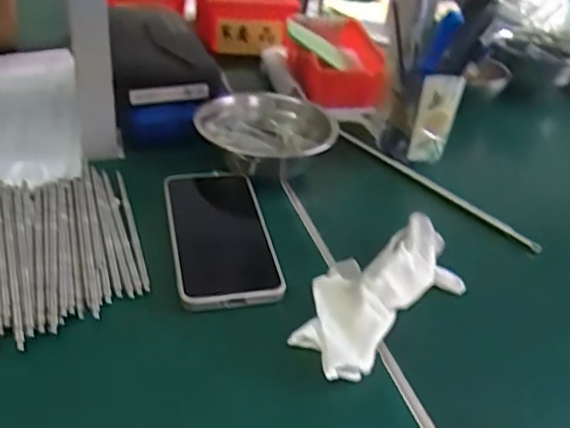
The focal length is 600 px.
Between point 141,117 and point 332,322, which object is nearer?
point 332,322

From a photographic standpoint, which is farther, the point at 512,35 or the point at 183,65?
the point at 512,35

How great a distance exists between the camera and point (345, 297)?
41.5 cm

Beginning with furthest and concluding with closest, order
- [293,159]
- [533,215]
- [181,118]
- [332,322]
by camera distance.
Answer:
[533,215]
[181,118]
[293,159]
[332,322]

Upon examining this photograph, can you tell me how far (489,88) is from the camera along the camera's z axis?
2.305 ft

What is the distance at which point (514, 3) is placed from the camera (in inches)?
41.28

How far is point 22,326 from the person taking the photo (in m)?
0.365

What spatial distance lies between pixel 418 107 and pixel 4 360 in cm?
40.3

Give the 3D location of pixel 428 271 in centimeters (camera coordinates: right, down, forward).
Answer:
(10.6, 4.3, 44.1)

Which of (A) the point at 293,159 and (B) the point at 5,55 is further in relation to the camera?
(B) the point at 5,55

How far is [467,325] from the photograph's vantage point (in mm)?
730

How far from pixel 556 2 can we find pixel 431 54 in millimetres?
623

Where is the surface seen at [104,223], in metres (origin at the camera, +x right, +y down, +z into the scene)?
(-0.139, 0.007, 0.457)

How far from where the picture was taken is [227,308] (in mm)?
408

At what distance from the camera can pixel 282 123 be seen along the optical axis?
0.569 metres

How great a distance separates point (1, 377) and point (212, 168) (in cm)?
23.9

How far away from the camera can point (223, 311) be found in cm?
40.7

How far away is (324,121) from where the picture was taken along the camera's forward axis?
21.44 inches

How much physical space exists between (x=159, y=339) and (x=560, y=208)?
0.594 meters

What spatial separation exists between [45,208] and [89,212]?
32 millimetres

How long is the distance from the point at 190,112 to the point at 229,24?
165 mm

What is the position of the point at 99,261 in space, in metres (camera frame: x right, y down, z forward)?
(-0.131, 0.033, 0.419)

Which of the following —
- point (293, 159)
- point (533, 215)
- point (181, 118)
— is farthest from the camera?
point (533, 215)
